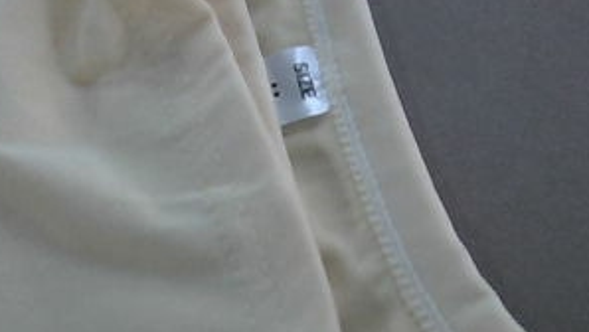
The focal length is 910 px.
Q1. the label, width
A1. 1.2 centimetres

Q2. Tell me how far into the scene the label sits, measured from the camera.
A2. 21.4 centimetres

